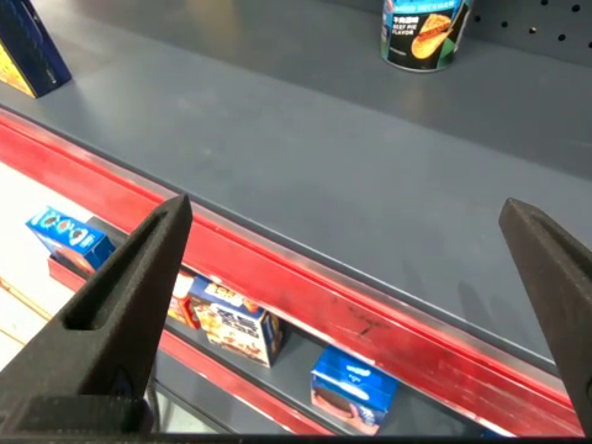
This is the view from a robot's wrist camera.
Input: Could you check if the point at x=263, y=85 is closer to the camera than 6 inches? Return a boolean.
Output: false
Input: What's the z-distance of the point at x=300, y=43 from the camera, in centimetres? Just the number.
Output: 39.3
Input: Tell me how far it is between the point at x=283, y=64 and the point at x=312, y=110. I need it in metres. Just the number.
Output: 0.071
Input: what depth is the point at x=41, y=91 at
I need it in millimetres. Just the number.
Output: 362
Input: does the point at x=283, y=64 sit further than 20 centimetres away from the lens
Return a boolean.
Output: true
